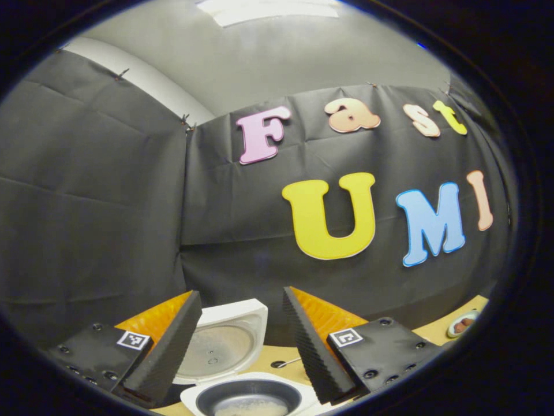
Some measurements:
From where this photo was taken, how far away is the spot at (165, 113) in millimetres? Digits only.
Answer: 873
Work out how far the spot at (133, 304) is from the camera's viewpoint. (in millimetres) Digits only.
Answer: 448
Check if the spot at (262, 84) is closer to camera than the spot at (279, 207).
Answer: No
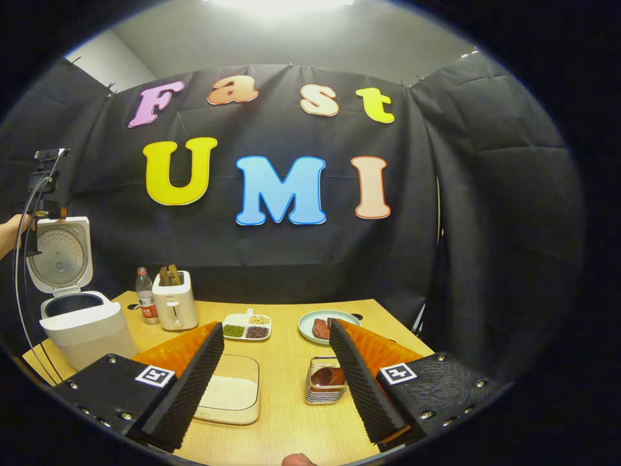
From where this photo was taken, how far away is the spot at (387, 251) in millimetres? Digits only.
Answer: 864
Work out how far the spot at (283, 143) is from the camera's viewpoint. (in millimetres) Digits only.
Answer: 757
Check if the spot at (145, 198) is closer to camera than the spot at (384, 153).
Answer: Yes
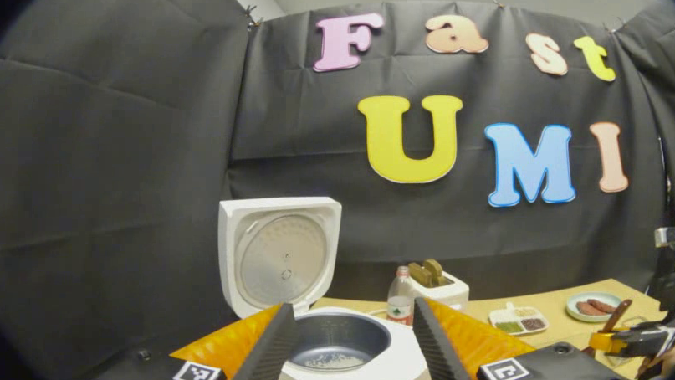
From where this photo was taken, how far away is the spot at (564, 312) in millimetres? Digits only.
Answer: 518
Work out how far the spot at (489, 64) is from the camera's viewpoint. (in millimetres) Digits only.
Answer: 814
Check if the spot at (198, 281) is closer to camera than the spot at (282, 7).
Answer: Yes
